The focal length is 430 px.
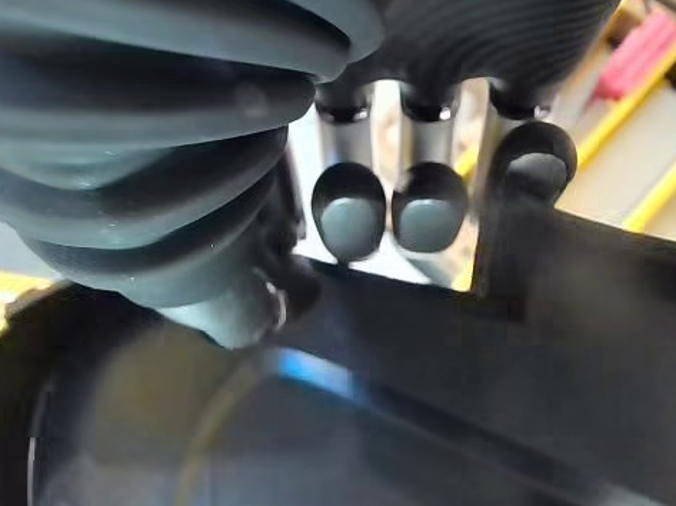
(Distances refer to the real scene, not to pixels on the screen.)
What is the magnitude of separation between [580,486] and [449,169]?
0.08m

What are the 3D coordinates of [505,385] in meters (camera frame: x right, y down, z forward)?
(0.040, 0.031, 0.101)

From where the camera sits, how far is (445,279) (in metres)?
0.12

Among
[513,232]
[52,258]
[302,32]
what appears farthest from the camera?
[513,232]

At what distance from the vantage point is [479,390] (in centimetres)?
10.2

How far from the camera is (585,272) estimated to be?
98 mm

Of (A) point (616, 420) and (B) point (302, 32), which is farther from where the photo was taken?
(A) point (616, 420)

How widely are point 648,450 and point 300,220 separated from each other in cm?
9.1

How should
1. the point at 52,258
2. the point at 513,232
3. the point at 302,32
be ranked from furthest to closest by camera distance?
1. the point at 513,232
2. the point at 52,258
3. the point at 302,32

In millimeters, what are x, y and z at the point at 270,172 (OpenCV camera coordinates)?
(-12, -15, 81)

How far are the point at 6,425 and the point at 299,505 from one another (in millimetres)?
112

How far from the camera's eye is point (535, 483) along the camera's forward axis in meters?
0.09

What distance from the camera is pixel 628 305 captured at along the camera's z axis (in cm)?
9.4

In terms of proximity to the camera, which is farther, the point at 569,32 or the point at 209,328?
the point at 209,328

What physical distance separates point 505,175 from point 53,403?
16.7cm

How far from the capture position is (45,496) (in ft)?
0.48

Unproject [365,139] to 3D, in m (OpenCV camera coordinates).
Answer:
(0.007, -0.030, 0.113)

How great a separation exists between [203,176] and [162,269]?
20 millimetres

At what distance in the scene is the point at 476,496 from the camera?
3.82 inches

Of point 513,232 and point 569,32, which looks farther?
point 513,232

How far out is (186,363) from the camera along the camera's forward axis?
14.1cm

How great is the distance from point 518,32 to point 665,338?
2.82 inches

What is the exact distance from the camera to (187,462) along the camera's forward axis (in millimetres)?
130
